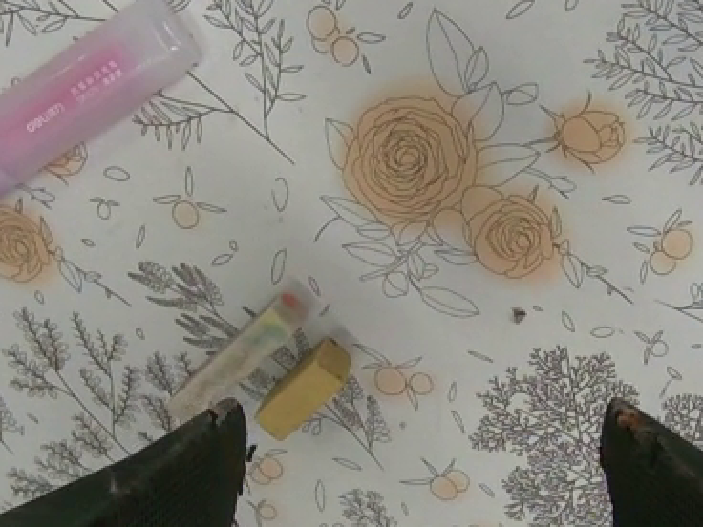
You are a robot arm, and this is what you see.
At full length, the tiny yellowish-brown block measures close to 4 centimetres.
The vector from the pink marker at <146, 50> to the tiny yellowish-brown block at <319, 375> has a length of 11 centimetres.
